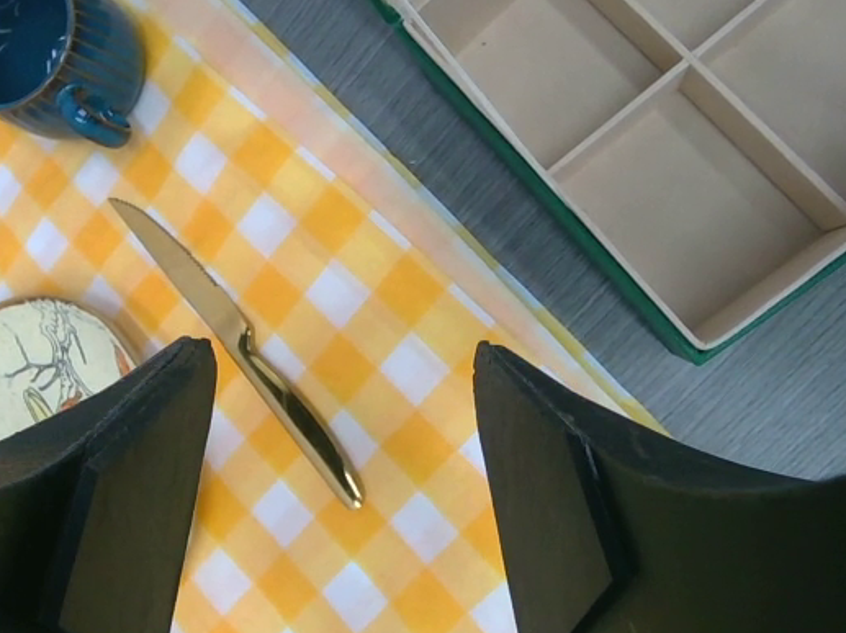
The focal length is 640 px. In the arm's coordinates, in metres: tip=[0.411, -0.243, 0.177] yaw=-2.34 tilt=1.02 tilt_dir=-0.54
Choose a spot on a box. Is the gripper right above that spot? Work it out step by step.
Box: at (658, 46)
Spot straight below the gripper: (464, 350)
Offset right in the picture ≈ 0.085 m
Offset up in the picture ≈ 0.120 m
Picture right, in the arm's axes = (cos(yaw), sin(yaw)) = (cos(-2.34), sin(-2.34)) = (-0.696, -0.718)
Picture up, in the arm's axes = (-sin(yaw), cos(yaw)) = (0.718, -0.696)
Move = offset right × picture right + offset up × picture up = 0.085 × (-0.696, -0.718) + 0.120 × (0.718, -0.696) = (0.027, -0.145) m
New position = tip + move = (0.411, -0.243) + (0.027, -0.145) = (0.438, -0.388) m
Distance to move = √(0.027² + (-0.145)²) = 0.147 m
Lined up (within 0.02 m)? 0.147 ≥ 0.02, so no
